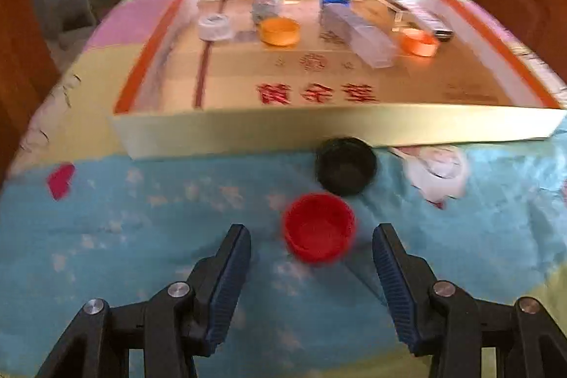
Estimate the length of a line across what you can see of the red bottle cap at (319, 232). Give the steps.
Physical size: about 3.1 cm
Opposite edges: (313, 193), (324, 263)
Size in the image = sqrt((324 - 313)^2 + (263 - 193)^2) = 71 px
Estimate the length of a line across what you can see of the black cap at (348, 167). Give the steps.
Physical size: about 3.2 cm
Opposite edges: (314, 167), (378, 167)
Size in the image = 378 - 314 = 64 px
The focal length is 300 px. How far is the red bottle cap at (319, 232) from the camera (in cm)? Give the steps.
Depth = focal length * physical size / size in the image = 300 * 3.1 / 71 = 13.1 cm
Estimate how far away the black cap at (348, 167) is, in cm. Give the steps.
Depth = focal length * physical size / size in the image = 300 * 3.2 / 64 = 15.0 cm
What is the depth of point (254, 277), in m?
0.115
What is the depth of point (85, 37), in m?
1.347
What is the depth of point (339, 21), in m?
0.222
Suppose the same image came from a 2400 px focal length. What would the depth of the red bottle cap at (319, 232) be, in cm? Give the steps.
Depth = focal length * physical size / size in the image = 2400 * 3.1 / 71 = 104.8 cm
